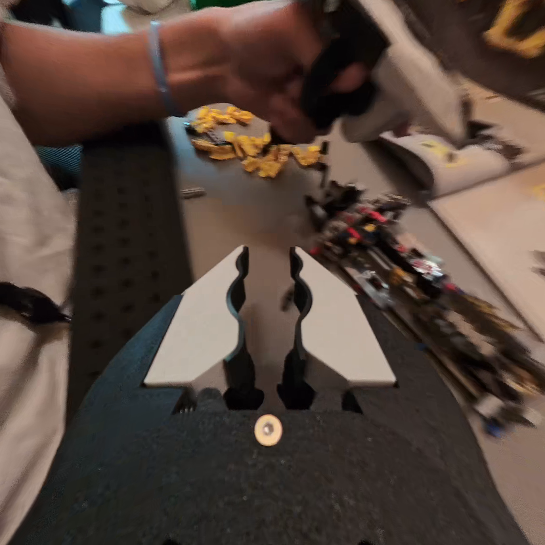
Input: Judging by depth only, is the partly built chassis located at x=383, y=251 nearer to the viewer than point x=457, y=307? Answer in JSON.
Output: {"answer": false}
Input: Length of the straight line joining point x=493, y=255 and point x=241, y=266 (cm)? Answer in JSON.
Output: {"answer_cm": 23.6}
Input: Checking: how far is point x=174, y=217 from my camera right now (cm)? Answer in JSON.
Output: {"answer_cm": 22.7}
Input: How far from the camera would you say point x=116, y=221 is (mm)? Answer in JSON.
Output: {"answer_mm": 217}
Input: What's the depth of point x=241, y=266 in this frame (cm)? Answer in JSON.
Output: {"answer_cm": 11.8}
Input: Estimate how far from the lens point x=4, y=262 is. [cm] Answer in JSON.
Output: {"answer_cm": 17.0}
